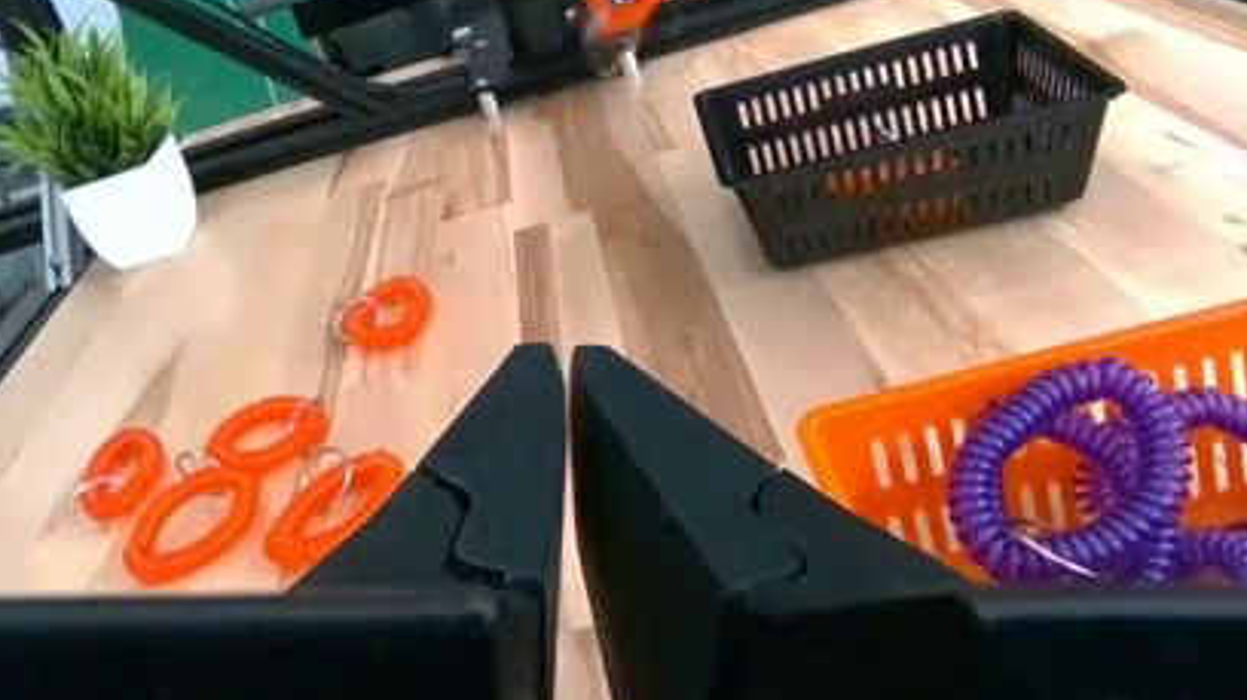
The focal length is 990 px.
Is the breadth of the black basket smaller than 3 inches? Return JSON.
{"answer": false}
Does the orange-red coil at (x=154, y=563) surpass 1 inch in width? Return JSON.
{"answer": true}
